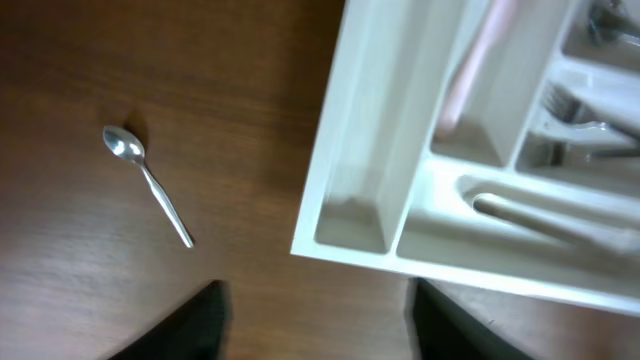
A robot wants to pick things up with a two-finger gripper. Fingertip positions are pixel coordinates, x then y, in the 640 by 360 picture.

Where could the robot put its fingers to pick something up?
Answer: [[111, 155], [145, 129]]

